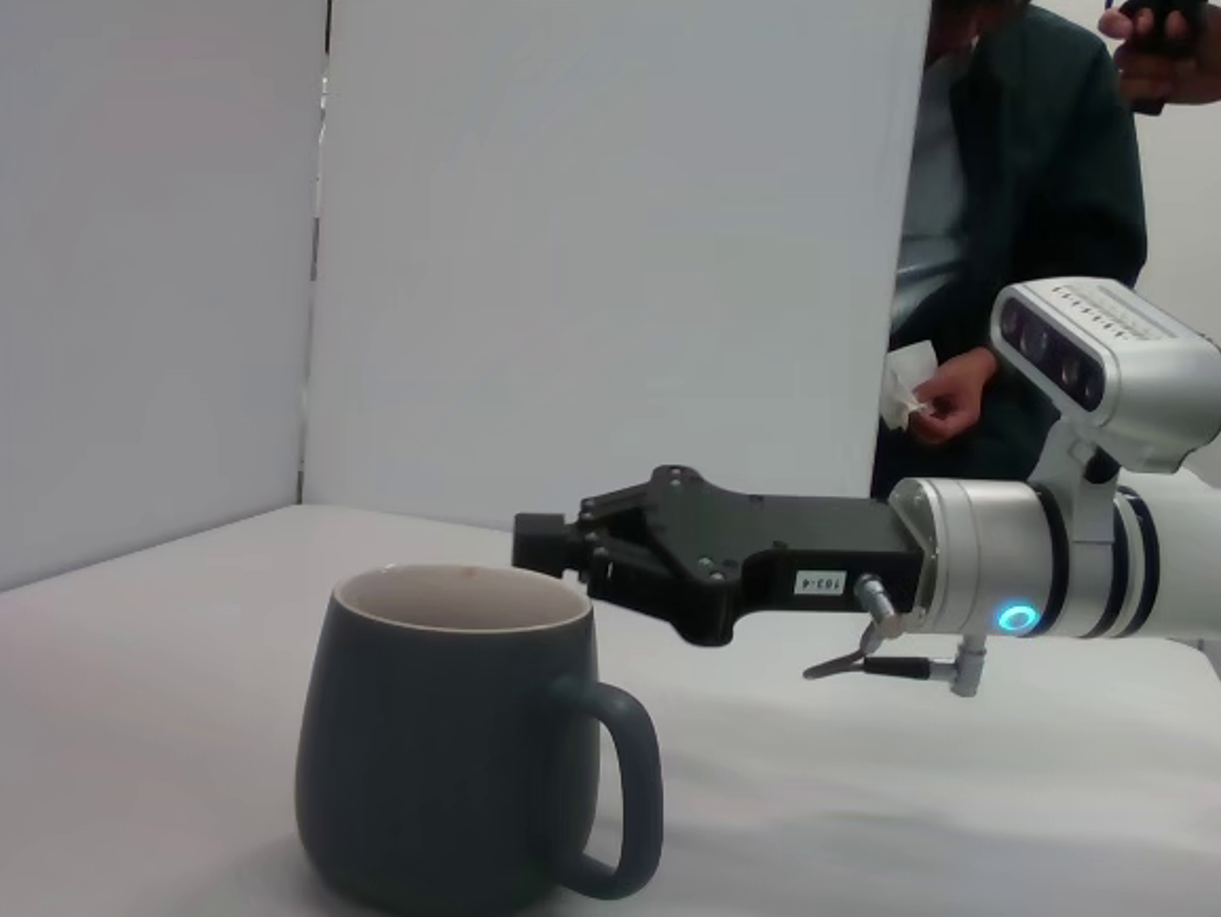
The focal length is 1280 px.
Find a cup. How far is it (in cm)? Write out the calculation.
Location: (446, 780)
Edge pixels: (301, 741), (655, 741)
Size in pixels = 655 - 301 = 354 px
Actual size ~ 10.6 cm
Depth = focal length * actual size / size in pixels = 1280 * 10.6 / 354 = 38.3 cm
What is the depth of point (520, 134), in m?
0.811
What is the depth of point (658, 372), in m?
0.814
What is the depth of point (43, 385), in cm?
65.5
